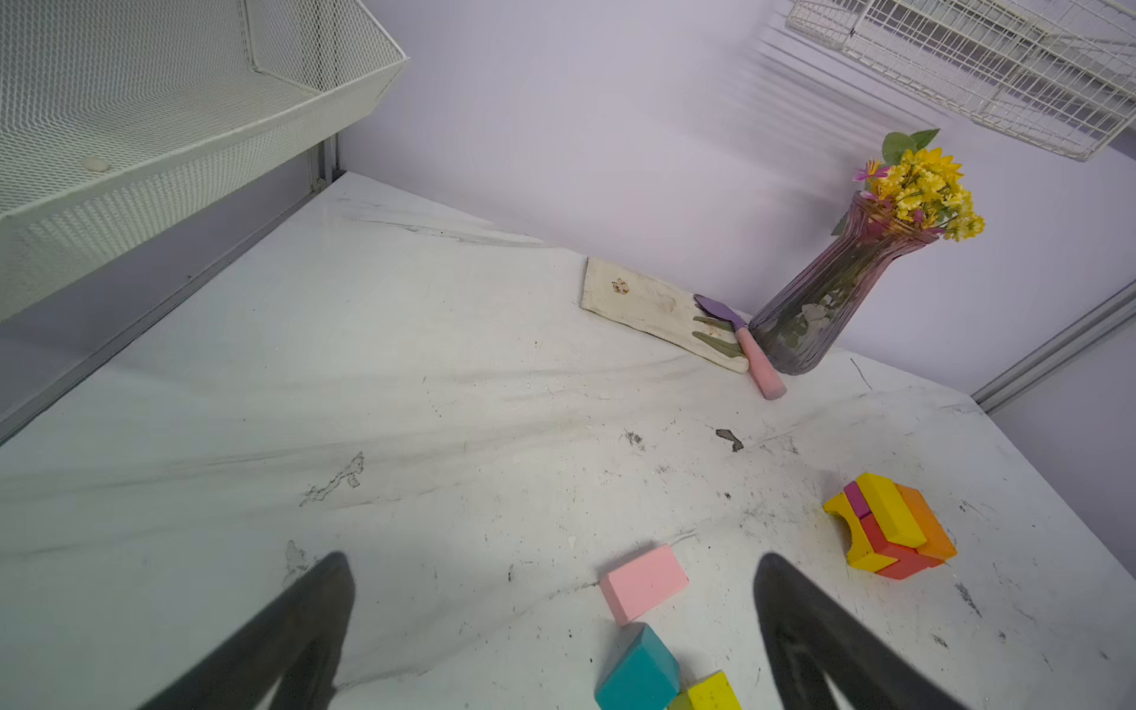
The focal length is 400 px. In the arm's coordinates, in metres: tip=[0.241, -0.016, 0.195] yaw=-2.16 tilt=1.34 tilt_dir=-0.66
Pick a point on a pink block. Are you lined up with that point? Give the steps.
Pink block: at (648, 580)
Where the gripper would land if it went straight down: below the image
Error right in the image ≈ 0.124 m
Error up in the image ≈ 0.078 m
Image right, in the arm's axes = (cos(yaw), sin(yaw)) = (cos(-2.16), sin(-2.16)) = (-0.556, -0.831)
Image up, in the arm's axes = (-sin(yaw), cos(yaw)) = (0.831, -0.556)
Move = error right × image right + error up × image up = 0.124 × (-0.556, -0.831) + 0.078 × (0.831, -0.556) = (-0.004, -0.146) m
Target = tip + move = (0.241, -0.016) + (-0.004, -0.146) = (0.237, -0.162) m
Distance to move = √((-0.004)² + (-0.146)²) = 0.146 m
Lined up (within 0.02 m)? 0.146 ≥ 0.02, so no
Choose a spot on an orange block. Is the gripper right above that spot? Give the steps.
Orange block: at (936, 548)
Where the gripper would land if it went straight down: below the image
Error right in the image ≈ 0.381 m
Error up in the image ≈ 0.115 m
Image right, in the arm's axes = (cos(yaw), sin(yaw)) = (cos(-2.16), sin(-2.16)) = (-0.556, -0.831)
Image up, in the arm's axes = (-sin(yaw), cos(yaw)) = (0.831, -0.556)
Move = error right × image right + error up × image up = 0.381 × (-0.556, -0.831) + 0.115 × (0.831, -0.556) = (-0.116, -0.381) m
Target = tip + move = (0.241, -0.016) + (-0.116, -0.381) = (0.125, -0.397) m
Distance to move = √((-0.116)² + (-0.381)²) = 0.398 m
Lined up (within 0.02 m)? 0.398 ≥ 0.02, so no
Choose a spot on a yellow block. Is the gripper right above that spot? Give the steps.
Yellow block: at (881, 494)
Where the gripper would land if it went straight down: below the image
Error right in the image ≈ 0.350 m
Error up in the image ≈ 0.156 m
Image right, in the arm's axes = (cos(yaw), sin(yaw)) = (cos(-2.16), sin(-2.16)) = (-0.556, -0.831)
Image up, in the arm's axes = (-sin(yaw), cos(yaw)) = (0.831, -0.556)
Move = error right × image right + error up × image up = 0.350 × (-0.556, -0.831) + 0.156 × (0.831, -0.556) = (-0.065, -0.378) m
Target = tip + move = (0.241, -0.016) + (-0.065, -0.378) = (0.176, -0.394) m
Distance to move = √((-0.065)² + (-0.378)²) = 0.384 m
Lined up (within 0.02 m)? 0.384 ≥ 0.02, so no
